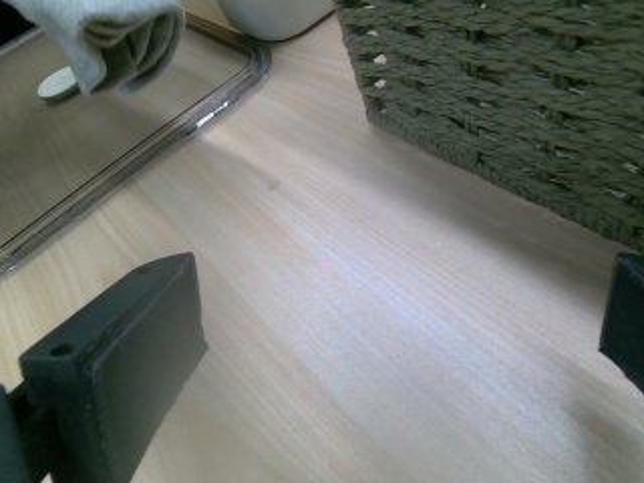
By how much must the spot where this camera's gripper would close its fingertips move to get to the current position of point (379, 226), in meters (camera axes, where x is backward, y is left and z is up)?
(-0.053, -0.003, 0.014)

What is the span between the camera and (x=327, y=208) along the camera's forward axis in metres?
0.179

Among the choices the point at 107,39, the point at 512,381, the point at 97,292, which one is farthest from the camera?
the point at 97,292

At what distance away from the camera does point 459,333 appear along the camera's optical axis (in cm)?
13.0

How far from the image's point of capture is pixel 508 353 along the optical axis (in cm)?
12.1

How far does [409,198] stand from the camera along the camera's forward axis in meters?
0.167

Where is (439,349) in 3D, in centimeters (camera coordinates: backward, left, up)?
(-12.9, -3.6, -3.3)

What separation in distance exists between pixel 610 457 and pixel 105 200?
0.772 ft

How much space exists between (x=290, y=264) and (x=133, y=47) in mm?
103

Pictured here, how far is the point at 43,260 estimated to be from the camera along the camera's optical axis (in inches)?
8.66

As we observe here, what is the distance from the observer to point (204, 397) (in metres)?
0.148

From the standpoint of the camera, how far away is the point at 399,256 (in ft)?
0.503

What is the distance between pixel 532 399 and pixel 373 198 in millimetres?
93

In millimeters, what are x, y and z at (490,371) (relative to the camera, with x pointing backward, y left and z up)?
(-121, -48, -37)

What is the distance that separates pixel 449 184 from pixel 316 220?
54mm

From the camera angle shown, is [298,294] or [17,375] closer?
[298,294]

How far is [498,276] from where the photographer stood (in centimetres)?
13.6

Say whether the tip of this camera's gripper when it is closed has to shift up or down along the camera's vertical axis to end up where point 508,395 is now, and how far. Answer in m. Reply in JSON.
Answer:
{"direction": "down", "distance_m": 0.034}

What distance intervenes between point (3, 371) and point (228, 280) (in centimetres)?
9.9

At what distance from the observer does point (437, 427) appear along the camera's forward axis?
0.117 meters

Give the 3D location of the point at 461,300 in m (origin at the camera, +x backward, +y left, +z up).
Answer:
(-0.136, -0.045, -0.019)

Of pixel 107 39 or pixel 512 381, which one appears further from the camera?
pixel 107 39

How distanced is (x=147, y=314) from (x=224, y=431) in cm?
8.8

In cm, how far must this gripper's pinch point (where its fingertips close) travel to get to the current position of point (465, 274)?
4.1

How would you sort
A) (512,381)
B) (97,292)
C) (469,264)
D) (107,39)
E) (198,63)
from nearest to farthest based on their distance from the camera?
(512,381) → (469,264) → (107,39) → (97,292) → (198,63)

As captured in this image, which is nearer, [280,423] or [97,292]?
[280,423]

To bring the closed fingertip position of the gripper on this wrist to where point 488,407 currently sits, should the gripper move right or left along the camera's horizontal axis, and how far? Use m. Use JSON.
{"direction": "right", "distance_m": 0.026}
